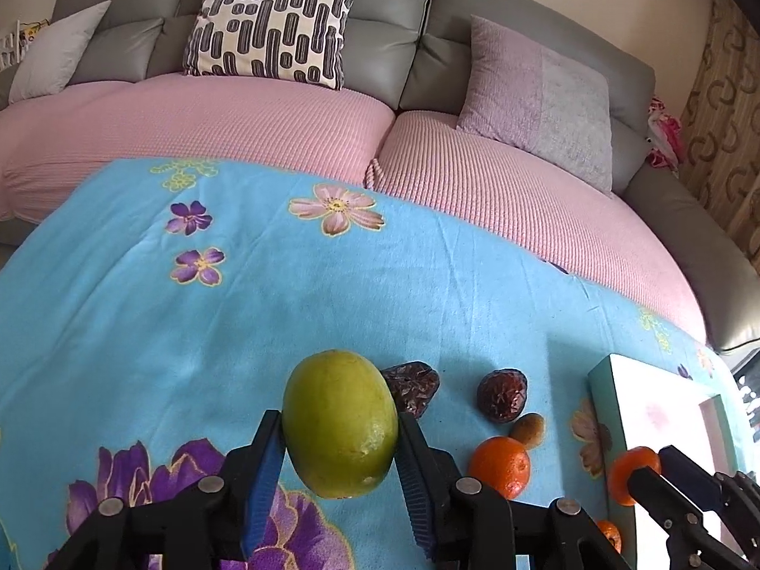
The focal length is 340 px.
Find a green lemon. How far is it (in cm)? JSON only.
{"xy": [339, 430], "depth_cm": 9.4}
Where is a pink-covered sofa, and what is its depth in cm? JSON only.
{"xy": [218, 126], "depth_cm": 40.7}
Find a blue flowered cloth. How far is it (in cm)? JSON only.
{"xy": [162, 338], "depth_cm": 19.4}
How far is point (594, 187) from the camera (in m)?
0.546
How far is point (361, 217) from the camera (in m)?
0.299
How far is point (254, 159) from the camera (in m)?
0.378
